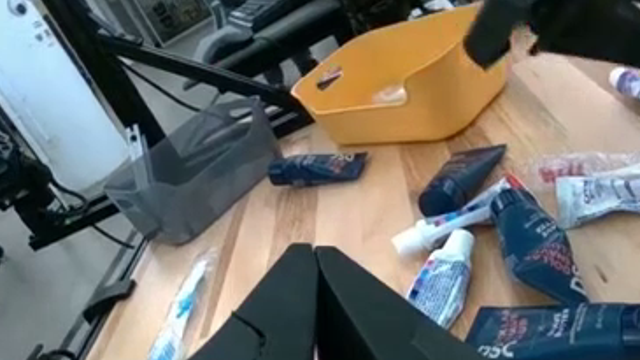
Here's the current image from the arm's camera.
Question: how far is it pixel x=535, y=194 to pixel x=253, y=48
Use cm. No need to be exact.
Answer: 88

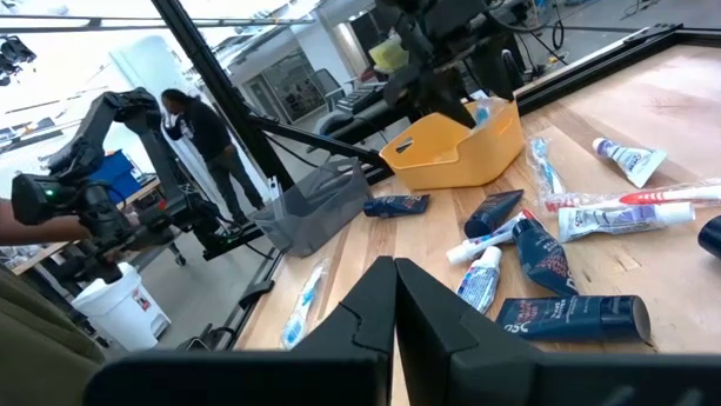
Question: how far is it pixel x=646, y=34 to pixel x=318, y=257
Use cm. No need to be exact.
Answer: 70

